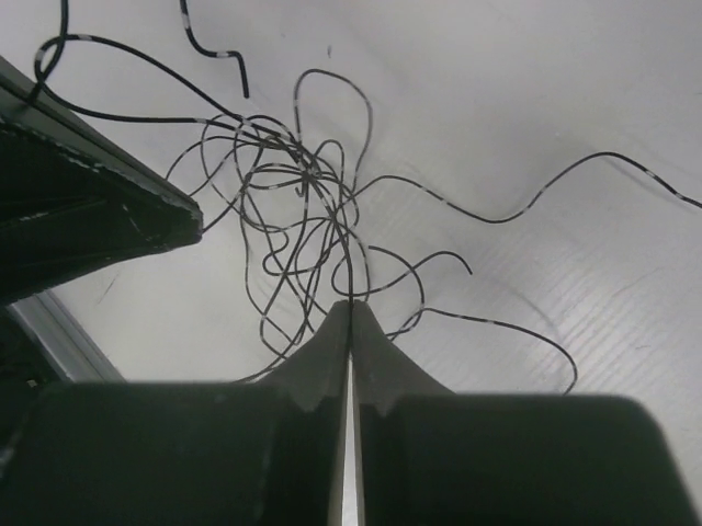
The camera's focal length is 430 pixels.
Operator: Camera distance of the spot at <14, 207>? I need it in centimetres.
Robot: Roughly 10.7 cm from the viewpoint.
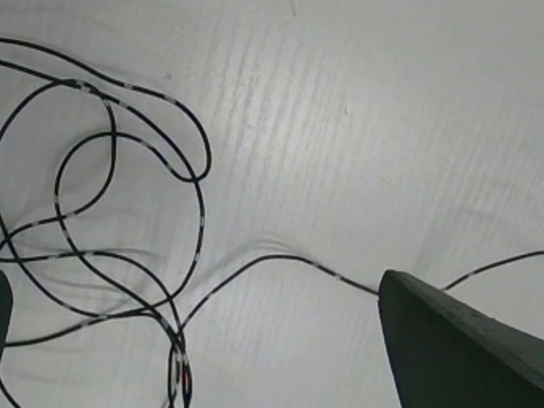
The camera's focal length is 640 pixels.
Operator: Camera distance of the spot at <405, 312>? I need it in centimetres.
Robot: Roughly 13.6 cm from the viewpoint.
